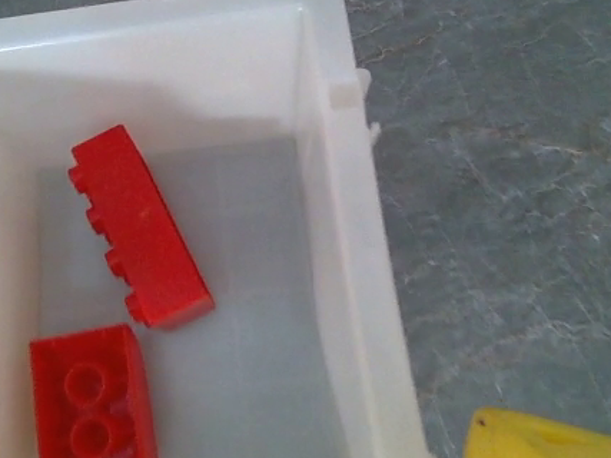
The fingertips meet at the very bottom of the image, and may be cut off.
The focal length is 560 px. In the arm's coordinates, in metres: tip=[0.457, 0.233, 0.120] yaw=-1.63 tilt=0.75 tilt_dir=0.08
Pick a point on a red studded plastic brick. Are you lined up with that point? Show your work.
Red studded plastic brick: pixel (93, 408)
Spot straight below the gripper: (267, 415)
Gap right in the picture: about -0.052 m
Gap up in the picture: about 0.002 m
Picture right, in the arm's axes = (cos(yaw), sin(yaw)) = (cos(-1.63), sin(-1.63)) = (-0.059, -0.998)
Picture up, in the arm's axes = (-sin(yaw), cos(yaw)) = (0.998, -0.059)
Move = gap right * picture right + gap up * picture up = -0.052 * (-0.059, -0.998) + 0.002 * (0.998, -0.059) = (0.005, 0.052) m
Goal = tip + move = (0.457, 0.233) + (0.005, 0.052) = (0.462, 0.285) m
Distance to move = sqrt(0.005^2 + 0.052^2) = 0.052 m
Lined up (within 0.02 m)? 0.052 >= 0.02, so no
